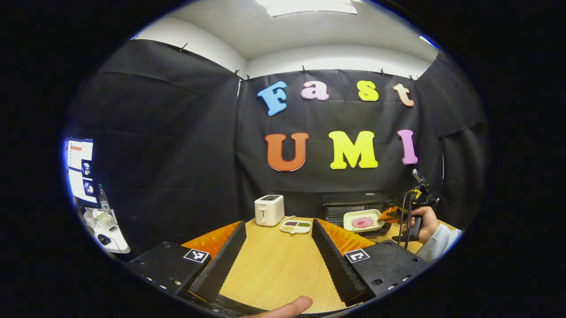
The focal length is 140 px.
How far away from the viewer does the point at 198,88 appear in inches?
28.63

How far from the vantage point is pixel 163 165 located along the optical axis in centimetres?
58.6

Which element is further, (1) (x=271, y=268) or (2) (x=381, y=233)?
(2) (x=381, y=233)

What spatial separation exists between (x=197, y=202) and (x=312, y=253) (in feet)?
2.37

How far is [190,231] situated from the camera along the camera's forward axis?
0.65 metres

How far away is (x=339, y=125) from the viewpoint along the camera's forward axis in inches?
35.65

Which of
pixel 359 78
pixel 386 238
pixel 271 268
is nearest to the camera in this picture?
pixel 271 268

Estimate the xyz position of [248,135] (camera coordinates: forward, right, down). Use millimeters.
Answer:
(1026, -243, -221)

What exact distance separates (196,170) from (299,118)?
2.652 ft

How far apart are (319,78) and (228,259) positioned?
131.3 centimetres

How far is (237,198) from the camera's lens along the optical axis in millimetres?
1008

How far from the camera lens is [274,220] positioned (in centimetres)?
65.7

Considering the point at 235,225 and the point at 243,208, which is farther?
the point at 243,208

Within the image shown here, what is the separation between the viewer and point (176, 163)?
2.133 feet

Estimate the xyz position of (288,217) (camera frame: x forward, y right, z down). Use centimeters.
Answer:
(79.6, 4.3, 38.8)

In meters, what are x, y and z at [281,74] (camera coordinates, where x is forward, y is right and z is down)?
(1.065, 0.004, -0.907)

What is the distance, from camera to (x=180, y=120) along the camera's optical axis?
2.165 feet

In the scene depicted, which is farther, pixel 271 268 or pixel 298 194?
pixel 298 194

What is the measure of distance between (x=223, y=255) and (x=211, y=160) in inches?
34.77

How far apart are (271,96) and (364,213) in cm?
110.9

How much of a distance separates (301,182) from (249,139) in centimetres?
51.4

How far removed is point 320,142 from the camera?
0.92m

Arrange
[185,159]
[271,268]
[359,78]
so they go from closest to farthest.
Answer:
[271,268] < [185,159] < [359,78]
